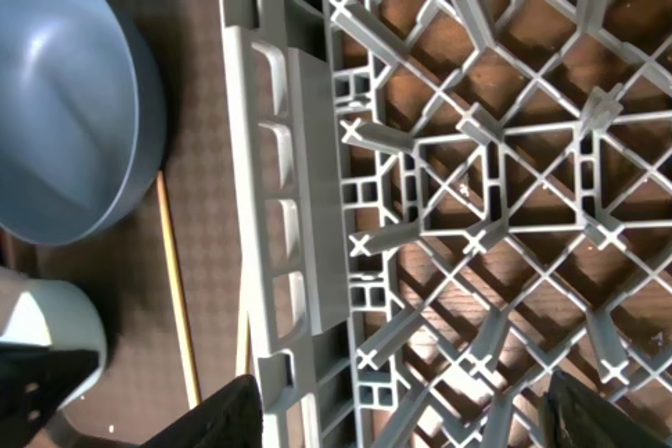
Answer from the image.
Operator: Moving sideways at a steady speed, the bowl seen at (46, 326) would exit the picture slowest by heading which way, right or left?
Robot: right
Operator: Swinging the camera left or right: which one points it more away from the bowl seen at (46, 326)?
Robot: right
